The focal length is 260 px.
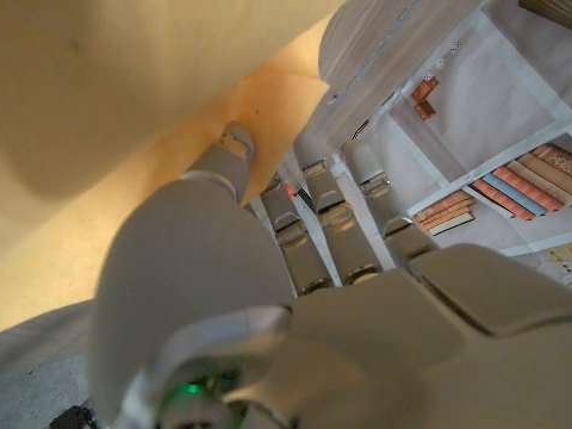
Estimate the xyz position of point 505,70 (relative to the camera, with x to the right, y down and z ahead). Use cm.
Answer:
(32.6, -19.7, 43.3)

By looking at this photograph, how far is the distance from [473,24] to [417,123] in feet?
0.520

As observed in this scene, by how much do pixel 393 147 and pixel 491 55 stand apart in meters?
0.211

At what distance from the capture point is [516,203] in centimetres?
50.9

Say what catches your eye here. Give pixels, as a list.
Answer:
- yellow felt (31, 119)

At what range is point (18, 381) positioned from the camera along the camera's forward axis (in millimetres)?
546

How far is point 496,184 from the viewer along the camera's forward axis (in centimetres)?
51.4

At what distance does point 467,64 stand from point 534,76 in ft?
0.283

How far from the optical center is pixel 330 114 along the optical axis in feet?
1.202

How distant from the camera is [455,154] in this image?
53.6cm

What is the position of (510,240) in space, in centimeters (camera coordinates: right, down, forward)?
(42.5, 4.6, 54.6)

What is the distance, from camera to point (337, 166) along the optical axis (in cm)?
76.3

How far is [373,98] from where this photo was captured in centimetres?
47.3

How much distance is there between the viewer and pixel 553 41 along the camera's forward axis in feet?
1.273

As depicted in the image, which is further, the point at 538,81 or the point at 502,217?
the point at 502,217

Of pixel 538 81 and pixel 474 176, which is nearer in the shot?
pixel 538 81

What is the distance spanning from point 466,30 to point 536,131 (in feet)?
0.585

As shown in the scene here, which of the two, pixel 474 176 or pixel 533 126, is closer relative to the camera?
pixel 533 126
